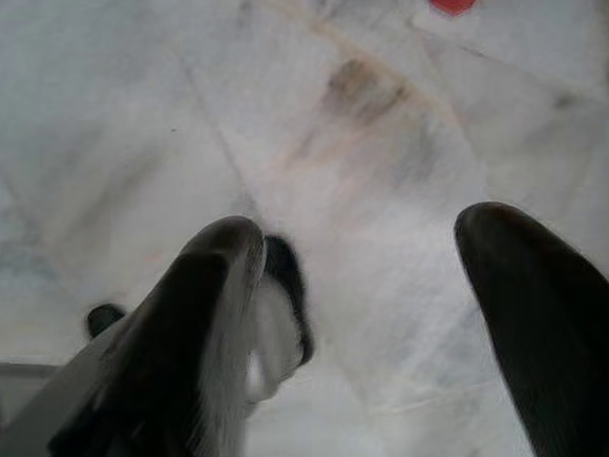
Prompt: From the camera's viewpoint, is the spot at pixel <530, 2> closer in than the spot at pixel <78, 386>? Return a boolean.
Response: false

Prompt: From where this photo was taken, how far away is the spot at pixel <402, 319>?
Response: 609 mm

Prompt: How far off is the spot at pixel <78, 386> from the spot at pixel <131, 102>?
Response: 620 mm

Prompt: Report the point-to-point distance between the spot at pixel <145, 168> and the spot at pixel <351, 304>.
Response: 355 mm

Prompt: How far is the spot at pixel <145, 168> from where the picture was taken?
Response: 621 mm

Prompt: How much is the distance from the spot at pixel <530, 2> to the spot at pixel <402, 319>?
Response: 468 mm

